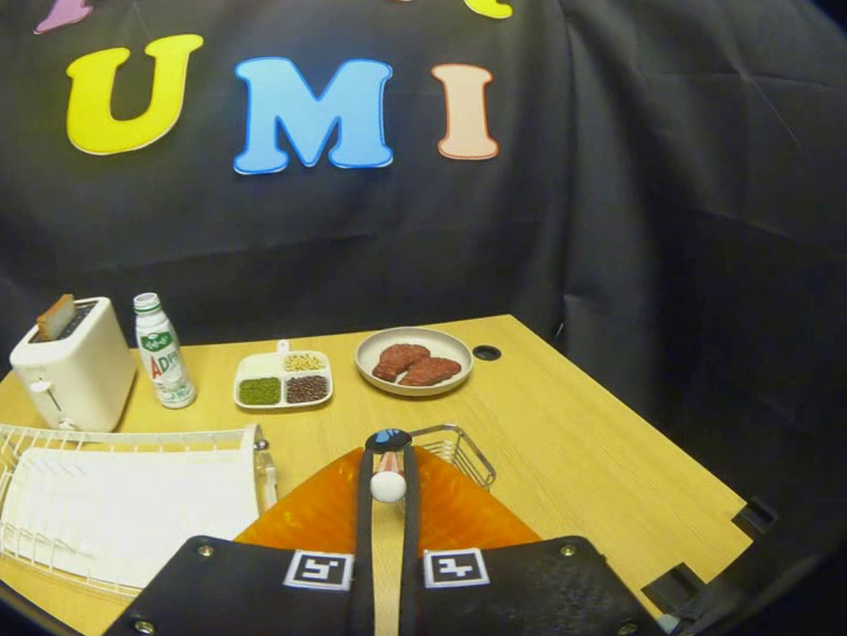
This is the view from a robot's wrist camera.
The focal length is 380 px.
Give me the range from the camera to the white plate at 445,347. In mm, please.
654 mm

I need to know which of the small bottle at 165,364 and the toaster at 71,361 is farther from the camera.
The small bottle

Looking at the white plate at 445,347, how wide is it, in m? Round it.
0.19 m

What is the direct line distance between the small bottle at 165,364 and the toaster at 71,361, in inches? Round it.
6 in

